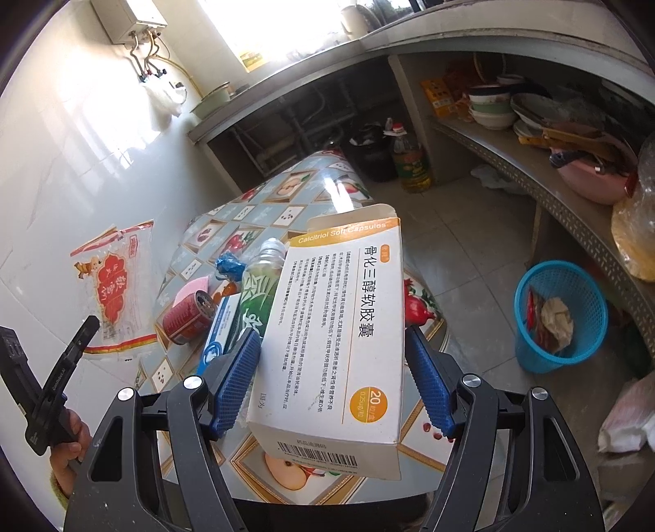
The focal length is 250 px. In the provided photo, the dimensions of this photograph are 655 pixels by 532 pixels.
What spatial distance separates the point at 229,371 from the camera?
82mm

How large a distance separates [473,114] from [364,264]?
2.683 feet

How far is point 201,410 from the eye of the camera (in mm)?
62

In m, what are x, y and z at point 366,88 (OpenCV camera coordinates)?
(0.178, -1.043, 1.173)

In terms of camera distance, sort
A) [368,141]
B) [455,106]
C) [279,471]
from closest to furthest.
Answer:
[279,471] → [455,106] → [368,141]

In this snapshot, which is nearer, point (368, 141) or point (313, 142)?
point (368, 141)

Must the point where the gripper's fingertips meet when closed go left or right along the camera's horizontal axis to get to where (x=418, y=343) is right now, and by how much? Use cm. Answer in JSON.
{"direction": "right", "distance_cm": 3.3}

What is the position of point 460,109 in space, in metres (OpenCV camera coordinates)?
(0.482, -0.614, 0.734)

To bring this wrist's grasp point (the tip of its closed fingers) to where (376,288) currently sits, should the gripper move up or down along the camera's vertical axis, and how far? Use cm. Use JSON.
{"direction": "up", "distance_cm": 2.8}

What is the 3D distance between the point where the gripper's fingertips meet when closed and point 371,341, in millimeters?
33

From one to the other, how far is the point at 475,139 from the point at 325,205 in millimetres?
548

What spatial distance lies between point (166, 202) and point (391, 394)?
95.6cm

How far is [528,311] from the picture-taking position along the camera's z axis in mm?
418

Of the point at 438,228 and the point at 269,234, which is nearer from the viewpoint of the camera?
the point at 269,234

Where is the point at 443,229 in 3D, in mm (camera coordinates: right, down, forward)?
(431, -159, 931)

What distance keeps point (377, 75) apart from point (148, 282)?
1517 millimetres

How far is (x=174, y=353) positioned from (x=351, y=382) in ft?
1.454

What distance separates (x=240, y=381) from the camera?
8.6 centimetres

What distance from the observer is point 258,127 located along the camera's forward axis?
4.719ft

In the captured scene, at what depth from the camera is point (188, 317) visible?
1.127 feet

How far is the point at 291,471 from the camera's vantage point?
0.188 metres

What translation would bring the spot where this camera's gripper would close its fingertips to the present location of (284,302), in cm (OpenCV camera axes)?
(-2.8, -1.9, 0.1)

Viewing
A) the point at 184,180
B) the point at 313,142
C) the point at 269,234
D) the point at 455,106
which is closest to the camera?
the point at 269,234

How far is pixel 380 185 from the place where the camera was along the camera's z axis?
1.308 m

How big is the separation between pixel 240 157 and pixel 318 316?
1574 mm

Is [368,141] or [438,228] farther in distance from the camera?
[368,141]

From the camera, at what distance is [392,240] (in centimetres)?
13.1
